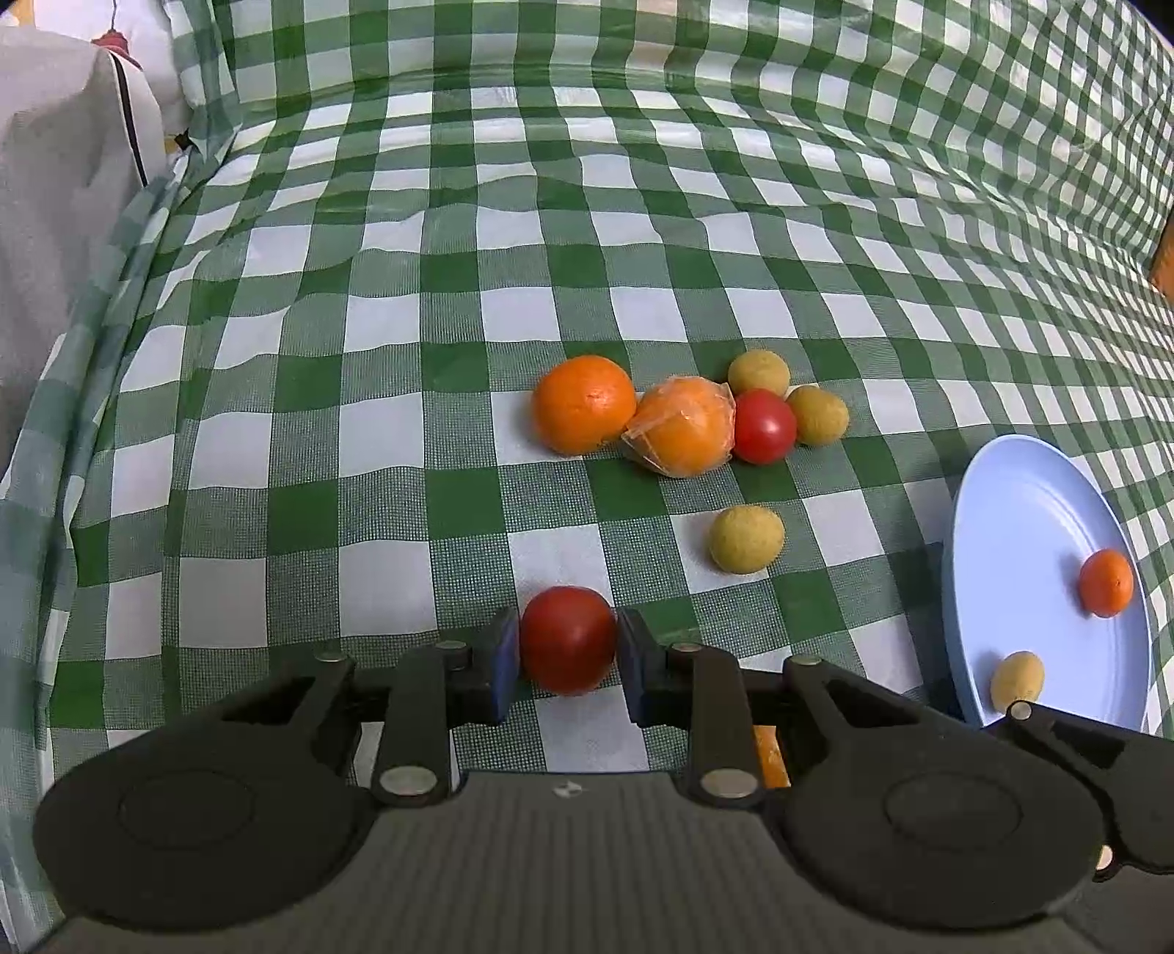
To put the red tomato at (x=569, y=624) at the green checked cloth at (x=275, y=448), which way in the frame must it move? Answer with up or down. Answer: Up
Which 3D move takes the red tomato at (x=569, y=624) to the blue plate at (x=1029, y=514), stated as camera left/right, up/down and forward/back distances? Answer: Right: 25.2 cm, up: 2.2 cm, forward: 7.9 cm
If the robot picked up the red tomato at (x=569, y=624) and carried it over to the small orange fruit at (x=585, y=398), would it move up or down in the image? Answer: Up
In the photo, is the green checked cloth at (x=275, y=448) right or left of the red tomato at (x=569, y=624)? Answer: Left
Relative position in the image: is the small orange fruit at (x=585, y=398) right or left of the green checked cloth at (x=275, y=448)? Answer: Right
